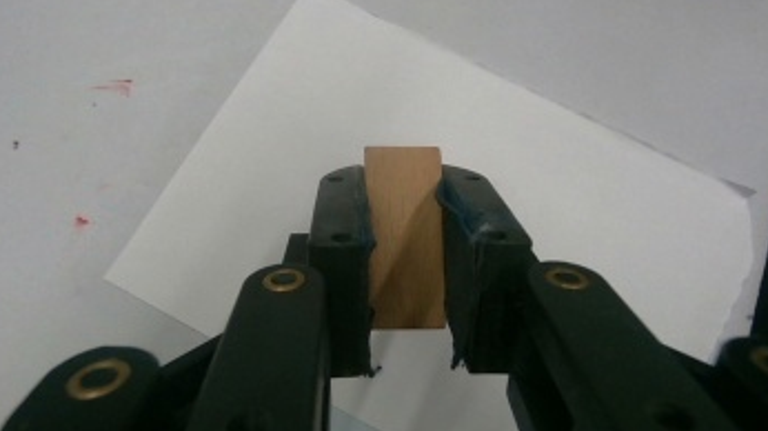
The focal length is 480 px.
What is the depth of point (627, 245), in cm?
13.8
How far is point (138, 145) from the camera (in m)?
0.141
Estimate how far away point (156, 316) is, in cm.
12.8
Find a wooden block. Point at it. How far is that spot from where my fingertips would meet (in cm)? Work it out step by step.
Where the fingertips would meet: pixel (396, 219), depth ≈ 10.8 cm
Wooden block: pixel (402, 167), depth ≈ 10.4 cm
Ahead = object depth − fingertip depth = 10.4 − 10.8 = -0.4 cm
Right of the fingertips ≈ 0.1 cm
Down from the fingertips ≈ -1.1 cm
Total distance = √(ahead² + right² + down²) = √((-0.4)² + 0.1² + (-1.1)²) = 1.2 cm
